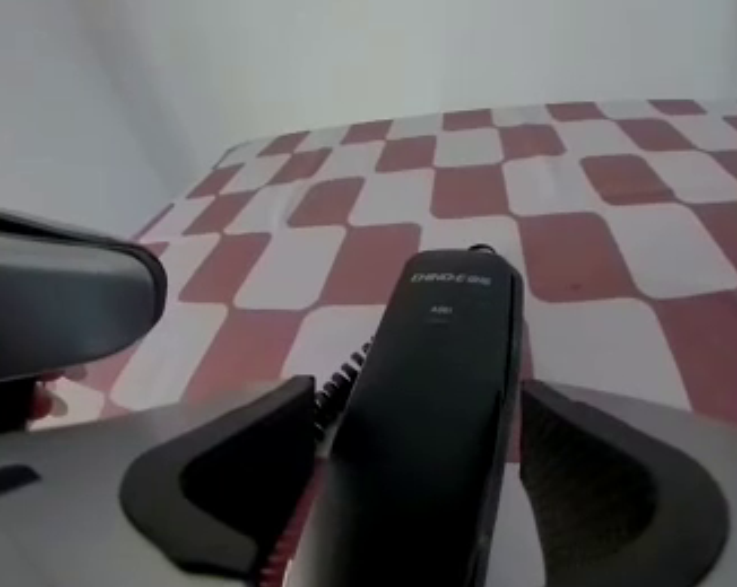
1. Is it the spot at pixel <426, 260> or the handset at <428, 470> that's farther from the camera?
spot at pixel <426, 260>
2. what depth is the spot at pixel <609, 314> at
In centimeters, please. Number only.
16.4
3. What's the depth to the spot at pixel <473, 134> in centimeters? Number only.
34.6
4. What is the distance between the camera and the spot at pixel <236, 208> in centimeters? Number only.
36.3
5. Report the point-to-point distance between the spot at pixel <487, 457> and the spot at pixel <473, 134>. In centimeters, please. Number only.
34.4
